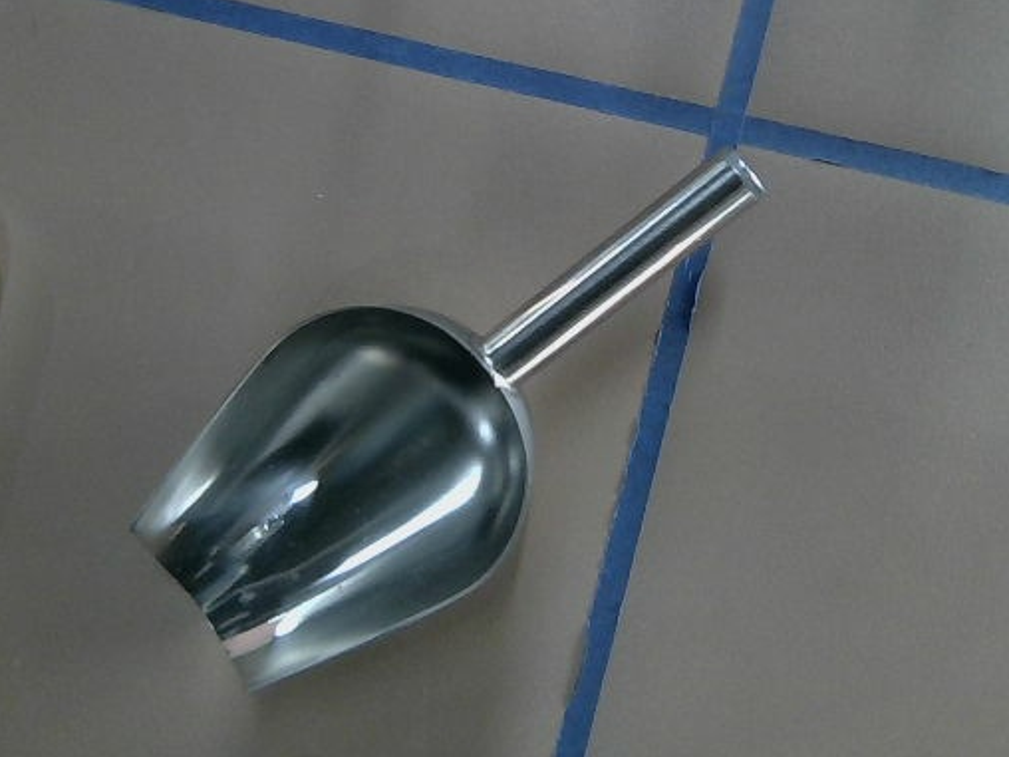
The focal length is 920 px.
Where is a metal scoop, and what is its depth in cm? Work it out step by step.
Location: (358, 491)
Endpoints: (194, 600), (759, 182)
Apparent size = sqrt((759 - 194)^2 + (600 - 182)^2) = 703 px
Physical size: about 23.0 cm
Distance from the camera = focal length * physical size / apparent size = 920 * 23.0 / 703 = 30.1 cm
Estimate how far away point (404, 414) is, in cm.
29.2
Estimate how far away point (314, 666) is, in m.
0.324
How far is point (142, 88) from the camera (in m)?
0.336
